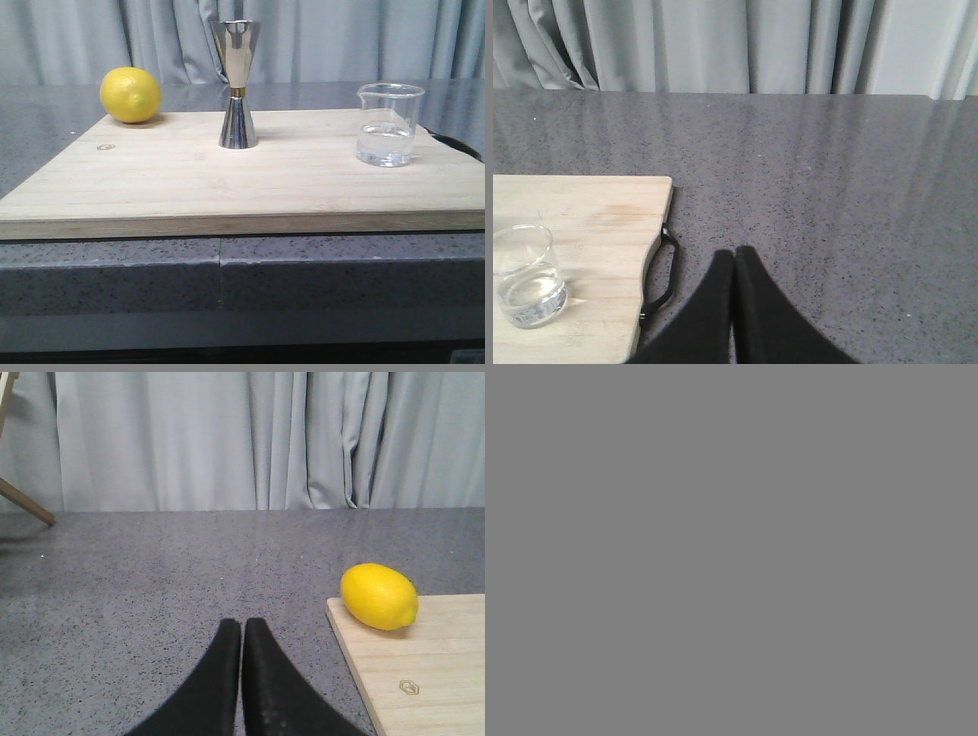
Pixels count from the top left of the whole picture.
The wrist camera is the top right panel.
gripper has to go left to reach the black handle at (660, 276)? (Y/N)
Y
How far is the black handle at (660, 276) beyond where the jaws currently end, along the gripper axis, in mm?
187 mm
